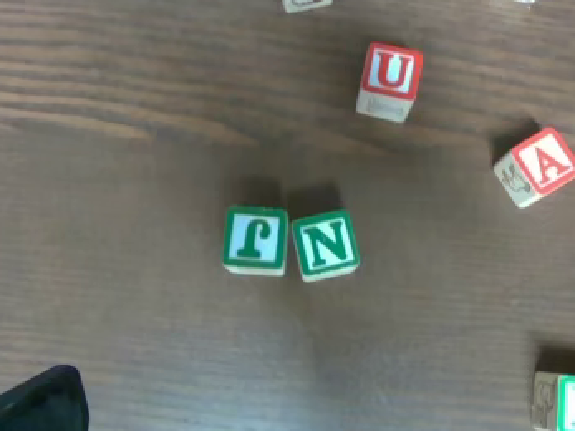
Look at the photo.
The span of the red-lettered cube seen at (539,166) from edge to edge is 3.9 cm.
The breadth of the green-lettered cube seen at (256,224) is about 3.0 cm.
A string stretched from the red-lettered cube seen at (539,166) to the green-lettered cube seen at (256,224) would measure 15.1 cm.
